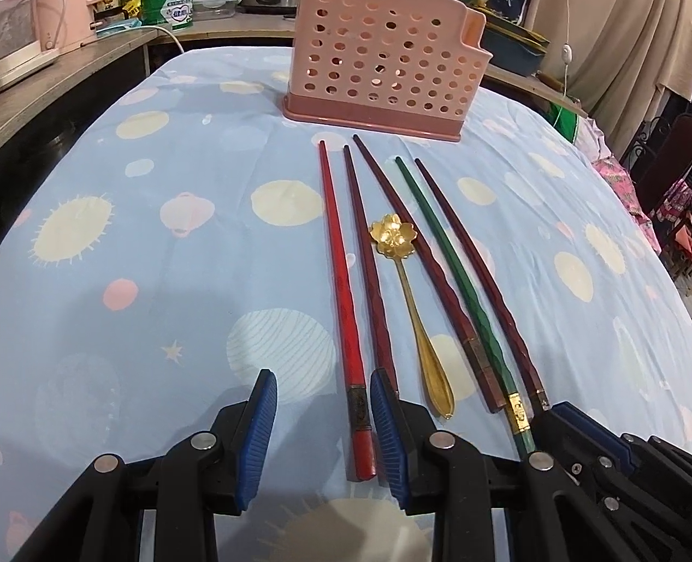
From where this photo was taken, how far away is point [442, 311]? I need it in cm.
17.4

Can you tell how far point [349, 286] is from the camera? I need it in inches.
6.8

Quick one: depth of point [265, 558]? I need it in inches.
3.5

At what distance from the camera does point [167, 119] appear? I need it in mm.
252

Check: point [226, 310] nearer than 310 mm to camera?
yes

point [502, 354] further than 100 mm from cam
yes

